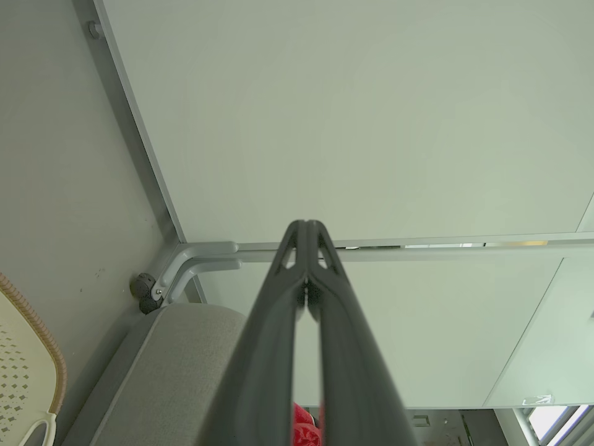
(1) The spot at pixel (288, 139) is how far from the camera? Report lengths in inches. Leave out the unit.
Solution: 28.5
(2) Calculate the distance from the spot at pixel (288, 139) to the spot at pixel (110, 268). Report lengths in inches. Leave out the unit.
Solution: 20.5
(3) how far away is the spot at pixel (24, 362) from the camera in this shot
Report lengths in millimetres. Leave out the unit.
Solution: 398
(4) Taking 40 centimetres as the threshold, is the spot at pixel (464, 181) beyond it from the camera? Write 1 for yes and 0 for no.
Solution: 1
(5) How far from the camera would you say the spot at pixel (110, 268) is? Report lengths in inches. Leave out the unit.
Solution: 28.0
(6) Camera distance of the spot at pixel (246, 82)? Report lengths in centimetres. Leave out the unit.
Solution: 65.4
